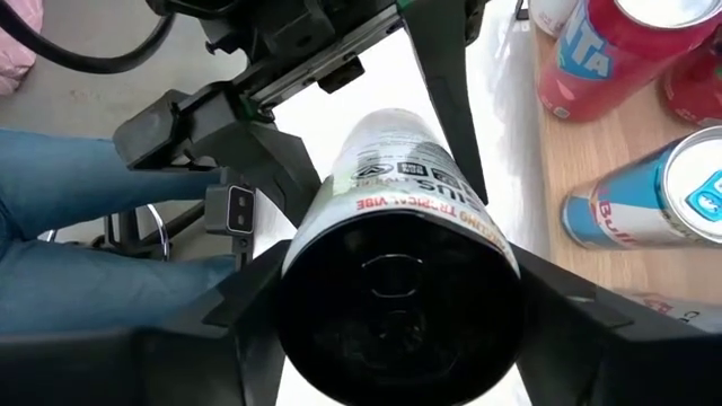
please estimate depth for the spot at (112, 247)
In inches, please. 47.0 inches.
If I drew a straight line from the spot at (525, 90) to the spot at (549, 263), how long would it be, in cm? 29.8 centimeters.
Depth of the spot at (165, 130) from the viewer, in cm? 13.2 centimeters.
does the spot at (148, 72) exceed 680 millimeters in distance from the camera Yes.
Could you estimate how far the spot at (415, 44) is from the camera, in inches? 4.7 inches.
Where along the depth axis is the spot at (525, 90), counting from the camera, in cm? 34.4 centimeters.
